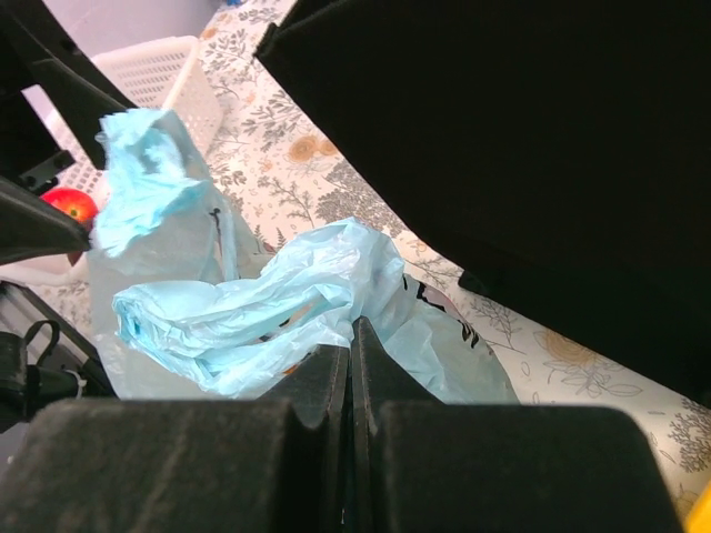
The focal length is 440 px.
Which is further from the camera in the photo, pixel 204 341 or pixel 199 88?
pixel 199 88

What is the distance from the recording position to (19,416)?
439 millimetres

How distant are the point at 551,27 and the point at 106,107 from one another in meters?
0.206

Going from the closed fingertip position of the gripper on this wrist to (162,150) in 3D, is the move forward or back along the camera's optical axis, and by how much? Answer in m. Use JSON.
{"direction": "forward", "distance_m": 0.028}

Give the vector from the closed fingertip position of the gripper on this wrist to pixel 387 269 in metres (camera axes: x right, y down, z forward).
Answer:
(0.012, -0.020, 0.001)

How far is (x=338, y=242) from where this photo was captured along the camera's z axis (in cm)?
14.4

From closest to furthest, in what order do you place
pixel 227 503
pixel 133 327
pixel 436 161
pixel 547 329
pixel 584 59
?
1. pixel 227 503
2. pixel 584 59
3. pixel 133 327
4. pixel 436 161
5. pixel 547 329

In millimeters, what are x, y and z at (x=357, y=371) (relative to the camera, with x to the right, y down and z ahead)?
(0, 22, 97)

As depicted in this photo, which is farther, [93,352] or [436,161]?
[93,352]

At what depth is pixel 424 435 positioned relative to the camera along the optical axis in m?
0.032

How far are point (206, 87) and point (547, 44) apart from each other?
21.02 inches

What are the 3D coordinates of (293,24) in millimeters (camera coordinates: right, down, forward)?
(-20, -78, 137)

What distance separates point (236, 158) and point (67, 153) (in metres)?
0.337

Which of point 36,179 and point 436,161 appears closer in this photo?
point 436,161

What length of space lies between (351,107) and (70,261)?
1.641ft

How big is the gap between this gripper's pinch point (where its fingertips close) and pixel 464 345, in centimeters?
5.5

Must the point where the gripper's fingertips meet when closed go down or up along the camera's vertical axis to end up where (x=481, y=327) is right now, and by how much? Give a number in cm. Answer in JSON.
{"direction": "down", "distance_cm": 2.7}

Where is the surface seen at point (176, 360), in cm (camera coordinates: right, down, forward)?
(-6.2, 3.1, 15.0)

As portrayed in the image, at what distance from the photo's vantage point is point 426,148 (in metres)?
0.188

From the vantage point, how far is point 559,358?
12.81 inches

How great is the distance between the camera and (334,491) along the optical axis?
0.198ft

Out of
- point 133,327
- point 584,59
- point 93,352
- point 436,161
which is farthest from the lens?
point 93,352

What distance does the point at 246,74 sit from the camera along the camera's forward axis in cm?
65.4

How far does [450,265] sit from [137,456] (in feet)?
1.230

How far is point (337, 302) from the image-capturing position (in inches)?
5.36

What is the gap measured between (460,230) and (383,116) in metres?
0.109

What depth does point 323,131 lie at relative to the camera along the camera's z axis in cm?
17.3
